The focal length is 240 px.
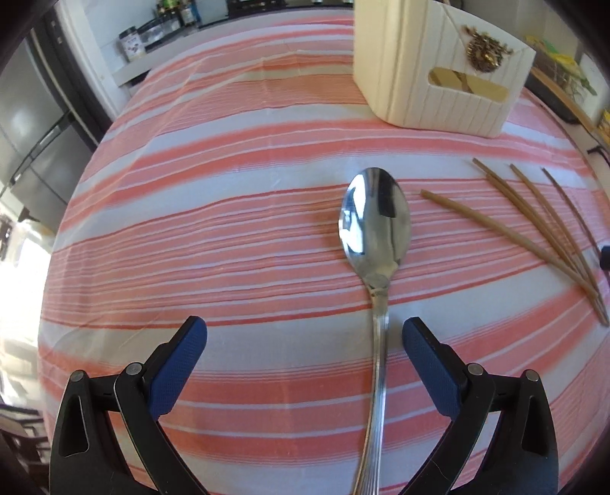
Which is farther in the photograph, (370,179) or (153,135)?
(153,135)

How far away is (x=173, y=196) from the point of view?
15.9 centimetres

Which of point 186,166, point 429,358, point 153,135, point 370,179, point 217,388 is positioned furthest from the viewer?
point 153,135

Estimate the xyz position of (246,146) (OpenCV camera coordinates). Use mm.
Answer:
(-46, -85, 173)

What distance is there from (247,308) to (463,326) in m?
0.122

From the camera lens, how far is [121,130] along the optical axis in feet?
0.790

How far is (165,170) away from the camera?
0.565 ft

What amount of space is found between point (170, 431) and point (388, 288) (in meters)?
0.152

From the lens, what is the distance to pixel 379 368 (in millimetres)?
102

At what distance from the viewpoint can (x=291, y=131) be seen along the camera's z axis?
176 mm

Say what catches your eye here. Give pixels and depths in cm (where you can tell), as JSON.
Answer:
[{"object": "white holder", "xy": [431, 76], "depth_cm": 12.4}, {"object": "steel spoon", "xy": [376, 217], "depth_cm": 12.0}, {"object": "steel fridge", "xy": [30, 133]}]

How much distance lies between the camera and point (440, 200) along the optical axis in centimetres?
13.7

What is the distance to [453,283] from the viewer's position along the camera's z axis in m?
0.116

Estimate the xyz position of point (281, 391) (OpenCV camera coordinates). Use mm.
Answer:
(-11, 69, 102)

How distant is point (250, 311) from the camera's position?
120 mm

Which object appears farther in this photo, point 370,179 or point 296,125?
point 296,125

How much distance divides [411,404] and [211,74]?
0.431 metres

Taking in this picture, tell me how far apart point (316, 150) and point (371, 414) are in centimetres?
17.4
